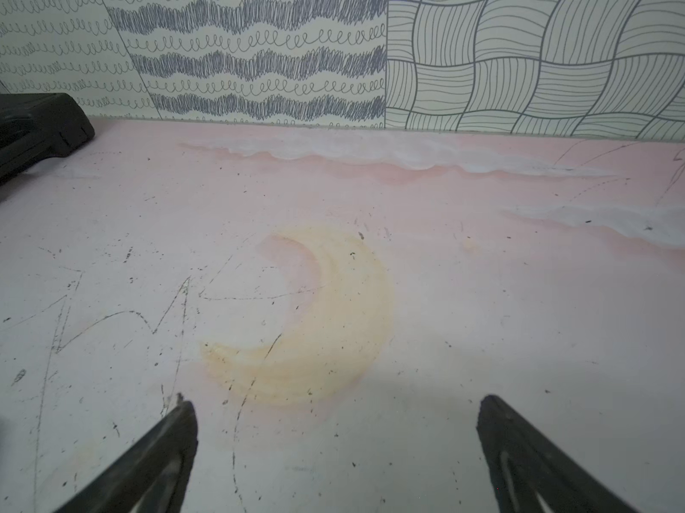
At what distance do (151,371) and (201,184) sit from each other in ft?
0.70

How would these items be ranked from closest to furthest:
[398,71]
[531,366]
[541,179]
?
1. [531,366]
2. [541,179]
3. [398,71]

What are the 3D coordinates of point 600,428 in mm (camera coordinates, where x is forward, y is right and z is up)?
(156, 135, -84)

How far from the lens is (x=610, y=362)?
0.18 m

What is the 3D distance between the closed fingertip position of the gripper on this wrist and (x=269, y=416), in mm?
94

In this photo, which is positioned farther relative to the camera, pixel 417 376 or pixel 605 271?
pixel 605 271

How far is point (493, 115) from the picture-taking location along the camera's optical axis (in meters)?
0.37

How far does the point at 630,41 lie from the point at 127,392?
0.53 meters

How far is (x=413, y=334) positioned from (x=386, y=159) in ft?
0.69

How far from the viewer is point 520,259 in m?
0.23

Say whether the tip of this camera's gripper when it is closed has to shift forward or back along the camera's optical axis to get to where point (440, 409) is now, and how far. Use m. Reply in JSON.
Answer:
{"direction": "forward", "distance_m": 0.072}

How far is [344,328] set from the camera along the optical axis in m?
0.20

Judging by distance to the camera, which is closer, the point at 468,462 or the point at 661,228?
the point at 468,462

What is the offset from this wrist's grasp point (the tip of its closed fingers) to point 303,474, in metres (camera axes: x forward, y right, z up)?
(0.057, -0.019, -0.058)

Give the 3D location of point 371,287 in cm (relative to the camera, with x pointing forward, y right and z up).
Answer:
(22.5, 2.2, -2.2)

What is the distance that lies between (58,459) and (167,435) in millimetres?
158

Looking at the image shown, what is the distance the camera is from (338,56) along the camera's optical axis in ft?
1.22

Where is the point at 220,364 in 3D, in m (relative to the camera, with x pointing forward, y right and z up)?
(0.194, -0.083, -0.068)

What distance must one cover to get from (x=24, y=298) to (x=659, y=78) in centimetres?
65.5

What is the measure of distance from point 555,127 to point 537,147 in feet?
0.24

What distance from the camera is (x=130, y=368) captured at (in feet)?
0.65

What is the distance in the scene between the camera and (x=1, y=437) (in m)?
0.17

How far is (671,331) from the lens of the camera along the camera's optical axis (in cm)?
18.6

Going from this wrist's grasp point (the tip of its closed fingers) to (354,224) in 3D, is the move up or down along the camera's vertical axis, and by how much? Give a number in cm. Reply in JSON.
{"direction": "up", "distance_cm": 7.7}

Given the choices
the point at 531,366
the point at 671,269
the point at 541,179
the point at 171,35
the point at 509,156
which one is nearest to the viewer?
the point at 531,366

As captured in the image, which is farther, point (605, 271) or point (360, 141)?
point (360, 141)

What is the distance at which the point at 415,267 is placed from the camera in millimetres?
234
